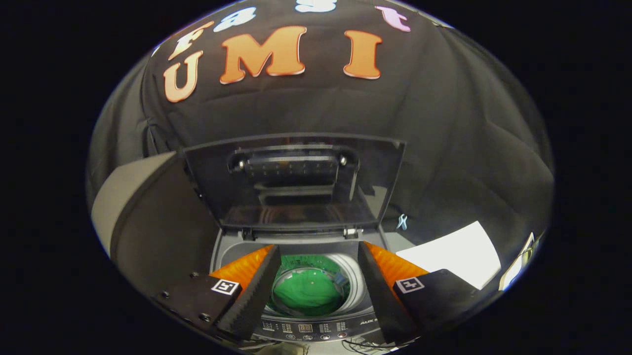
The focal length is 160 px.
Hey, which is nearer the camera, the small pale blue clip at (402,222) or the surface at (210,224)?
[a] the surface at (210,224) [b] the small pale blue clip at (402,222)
a

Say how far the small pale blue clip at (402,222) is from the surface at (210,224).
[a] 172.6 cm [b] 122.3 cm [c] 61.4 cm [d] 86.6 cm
b

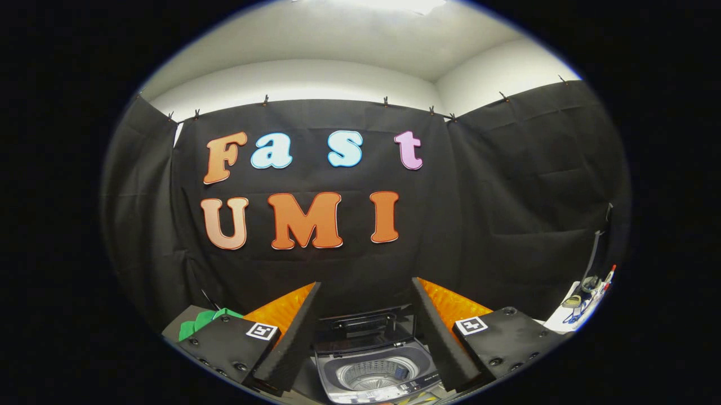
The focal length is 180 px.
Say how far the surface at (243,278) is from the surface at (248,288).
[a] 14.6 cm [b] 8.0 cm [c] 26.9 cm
b

